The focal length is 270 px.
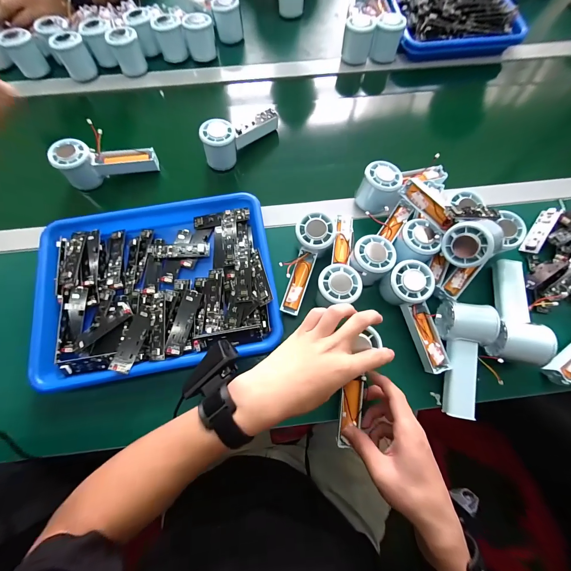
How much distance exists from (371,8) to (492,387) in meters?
0.767

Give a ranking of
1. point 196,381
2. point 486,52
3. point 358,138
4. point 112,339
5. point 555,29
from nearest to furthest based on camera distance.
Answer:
point 196,381 < point 112,339 < point 486,52 < point 555,29 < point 358,138

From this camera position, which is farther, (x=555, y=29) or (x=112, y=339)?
(x=555, y=29)

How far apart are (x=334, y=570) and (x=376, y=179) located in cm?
50.7

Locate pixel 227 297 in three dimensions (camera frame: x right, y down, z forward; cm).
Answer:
(-8.7, 1.8, 39.7)

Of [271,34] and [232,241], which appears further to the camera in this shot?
[271,34]

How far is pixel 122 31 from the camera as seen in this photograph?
0.507 m

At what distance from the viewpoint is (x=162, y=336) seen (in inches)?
14.36

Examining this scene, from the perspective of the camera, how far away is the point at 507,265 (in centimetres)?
39.3

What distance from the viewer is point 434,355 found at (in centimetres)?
35.7

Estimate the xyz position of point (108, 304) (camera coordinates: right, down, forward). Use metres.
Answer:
(-0.257, 0.027, 0.389)

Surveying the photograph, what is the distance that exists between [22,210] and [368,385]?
31.97 inches

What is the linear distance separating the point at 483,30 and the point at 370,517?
96.8cm

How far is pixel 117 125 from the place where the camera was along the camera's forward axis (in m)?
0.653

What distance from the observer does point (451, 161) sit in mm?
1172

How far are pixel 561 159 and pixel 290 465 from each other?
1141 mm

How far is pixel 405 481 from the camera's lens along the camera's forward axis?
273mm

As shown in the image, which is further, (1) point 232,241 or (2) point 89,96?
(2) point 89,96

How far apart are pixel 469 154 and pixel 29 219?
1.481 m

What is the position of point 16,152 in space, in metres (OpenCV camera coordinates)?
(-0.579, -0.287, 0.578)

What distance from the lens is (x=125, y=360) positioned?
0.347 metres

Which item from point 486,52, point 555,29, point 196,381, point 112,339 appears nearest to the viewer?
point 196,381

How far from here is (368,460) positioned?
0.973ft
